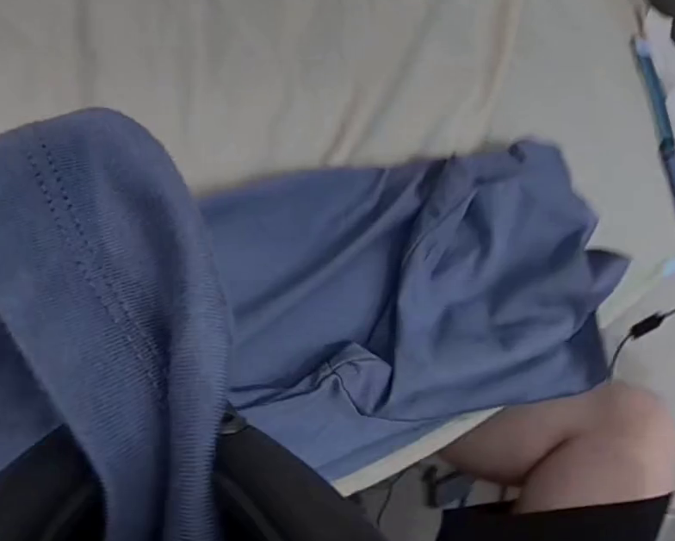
viewer distance to point column 40, row 27 - 175 mm.
point column 81, row 32 distance to camera - 187 mm.
relative depth point column 368, row 469 wrt point column 218, row 99 - 47 mm.
distance from camera to point column 139, row 88 - 202 mm.
point column 40, row 27–point column 426, row 326 distance - 252 mm.
range to point column 164, row 9 - 213 mm.
depth of point column 426, row 326 - 274 mm.
point-to-point distance point column 368, row 469–point column 218, row 99 - 217 mm.
